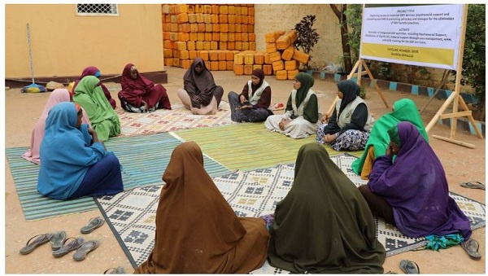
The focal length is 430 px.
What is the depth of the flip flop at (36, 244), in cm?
295.7
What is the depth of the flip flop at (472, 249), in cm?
285.5
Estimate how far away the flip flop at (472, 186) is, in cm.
404.1
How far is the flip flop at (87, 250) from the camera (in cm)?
286.5
